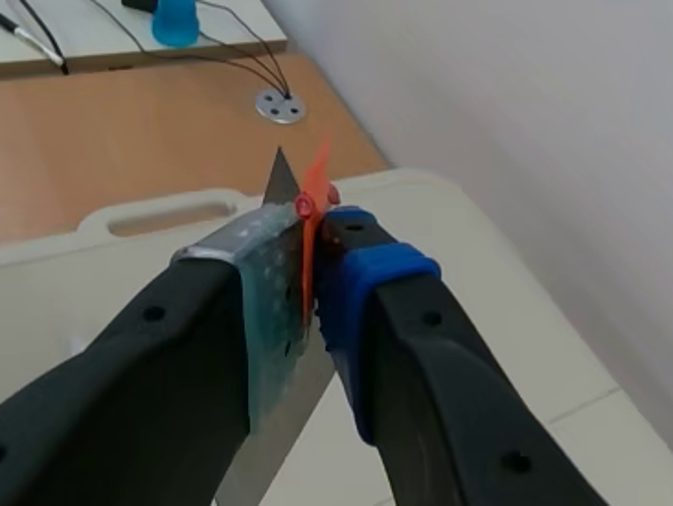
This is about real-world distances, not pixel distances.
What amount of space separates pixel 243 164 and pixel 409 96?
0.766 ft

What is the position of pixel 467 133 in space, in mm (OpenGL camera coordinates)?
(159, 144, -855)

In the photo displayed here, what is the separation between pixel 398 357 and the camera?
0.293ft

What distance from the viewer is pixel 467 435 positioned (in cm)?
6.9

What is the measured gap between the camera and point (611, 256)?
2.348 feet

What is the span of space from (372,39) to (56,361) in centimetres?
65.6

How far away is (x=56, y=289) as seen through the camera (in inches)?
20.07

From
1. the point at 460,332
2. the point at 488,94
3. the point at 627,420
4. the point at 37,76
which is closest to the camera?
the point at 460,332

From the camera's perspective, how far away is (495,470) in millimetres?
65

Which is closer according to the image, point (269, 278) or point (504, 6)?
point (269, 278)

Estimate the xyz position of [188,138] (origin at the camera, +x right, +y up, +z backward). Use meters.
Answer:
(-0.192, 0.149, -0.948)

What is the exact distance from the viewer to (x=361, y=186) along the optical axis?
0.646 m

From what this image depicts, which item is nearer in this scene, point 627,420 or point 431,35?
point 627,420

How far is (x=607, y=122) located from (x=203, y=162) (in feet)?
1.627

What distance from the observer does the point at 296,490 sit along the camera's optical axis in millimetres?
459

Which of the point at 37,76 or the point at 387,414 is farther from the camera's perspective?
the point at 37,76

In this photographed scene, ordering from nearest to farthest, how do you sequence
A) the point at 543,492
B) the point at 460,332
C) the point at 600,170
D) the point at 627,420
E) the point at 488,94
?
the point at 543,492 → the point at 460,332 → the point at 627,420 → the point at 600,170 → the point at 488,94

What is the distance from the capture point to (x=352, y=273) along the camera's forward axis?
0.343ft

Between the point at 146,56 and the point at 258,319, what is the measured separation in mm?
999

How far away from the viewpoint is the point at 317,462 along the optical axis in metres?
0.473

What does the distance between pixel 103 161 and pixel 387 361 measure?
2.796ft

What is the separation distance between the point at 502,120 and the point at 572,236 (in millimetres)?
154

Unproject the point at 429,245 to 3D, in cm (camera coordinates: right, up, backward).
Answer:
(8.1, 0.7, -61.9)
